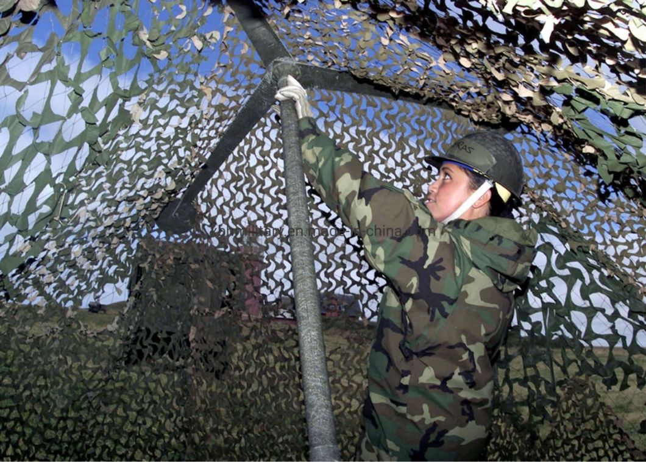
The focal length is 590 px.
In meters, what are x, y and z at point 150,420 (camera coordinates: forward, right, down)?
(3.04, -0.89, 0.98)

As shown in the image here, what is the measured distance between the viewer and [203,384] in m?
2.97

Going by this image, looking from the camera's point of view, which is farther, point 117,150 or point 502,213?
point 117,150

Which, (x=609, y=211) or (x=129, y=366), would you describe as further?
(x=129, y=366)

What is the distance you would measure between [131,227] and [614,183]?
2.32 metres

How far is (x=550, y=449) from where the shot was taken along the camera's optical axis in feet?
8.79

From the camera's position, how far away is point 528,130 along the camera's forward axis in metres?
2.57

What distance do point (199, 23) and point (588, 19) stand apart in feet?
4.49

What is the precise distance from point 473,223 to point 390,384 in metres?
0.52

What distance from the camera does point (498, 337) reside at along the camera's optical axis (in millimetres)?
1791

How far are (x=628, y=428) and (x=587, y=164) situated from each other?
127cm

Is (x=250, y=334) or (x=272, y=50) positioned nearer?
(x=272, y=50)

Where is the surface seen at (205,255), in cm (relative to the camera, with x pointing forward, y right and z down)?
(308, -61, 13)

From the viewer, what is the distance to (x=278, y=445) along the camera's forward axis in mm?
2830

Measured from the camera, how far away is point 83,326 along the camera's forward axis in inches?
119

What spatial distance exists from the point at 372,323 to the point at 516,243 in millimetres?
1385

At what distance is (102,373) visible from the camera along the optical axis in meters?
3.05

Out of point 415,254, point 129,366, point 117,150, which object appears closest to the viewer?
point 415,254

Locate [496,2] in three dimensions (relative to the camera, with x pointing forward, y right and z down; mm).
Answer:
(1394, 410, -539)

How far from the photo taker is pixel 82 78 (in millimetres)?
1676

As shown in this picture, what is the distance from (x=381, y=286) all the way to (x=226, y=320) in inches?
31.5

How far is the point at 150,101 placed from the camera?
237cm

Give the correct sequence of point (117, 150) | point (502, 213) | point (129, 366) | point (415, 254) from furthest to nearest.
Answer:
point (129, 366), point (117, 150), point (502, 213), point (415, 254)
